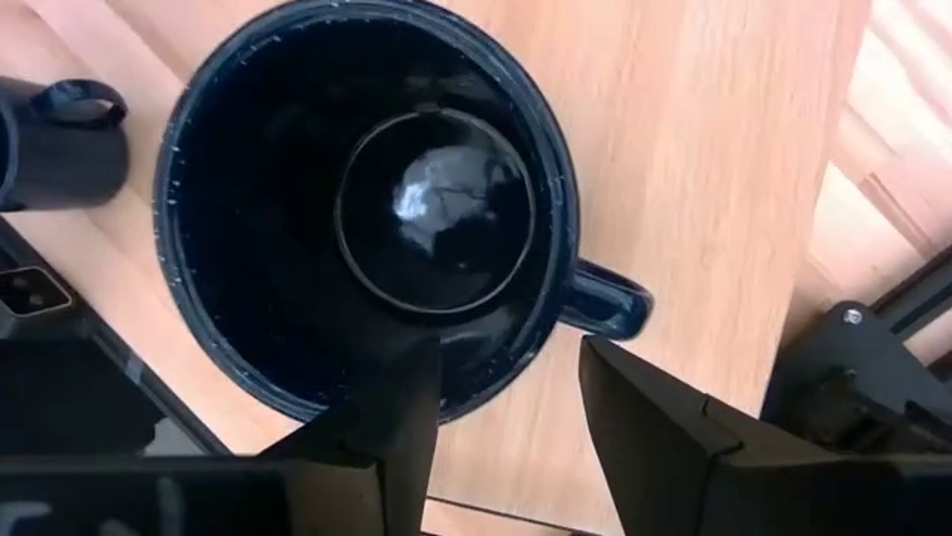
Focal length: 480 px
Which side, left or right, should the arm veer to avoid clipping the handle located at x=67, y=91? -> Right.
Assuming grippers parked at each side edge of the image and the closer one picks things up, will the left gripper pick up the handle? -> Yes.
